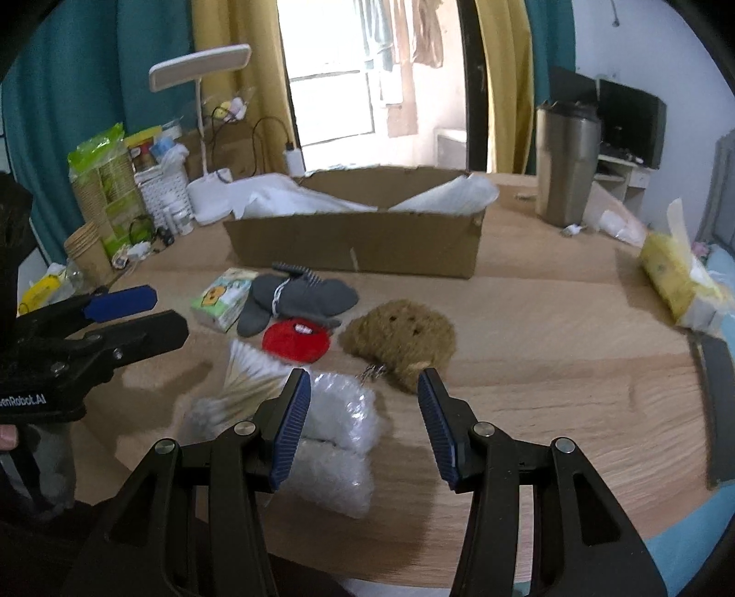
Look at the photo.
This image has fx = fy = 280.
Can you see a cartoon tissue pack? yes
what depth is the steel tumbler at
Don't guess: give "skip" if it isn't shown. 249 millimeters
Camera-to-surface at x=147, y=408 range? 177 millimeters
Say the depth of the open cardboard box near x=359, y=244. Don't guess: give "skip" if it isn't shown. 249 millimeters
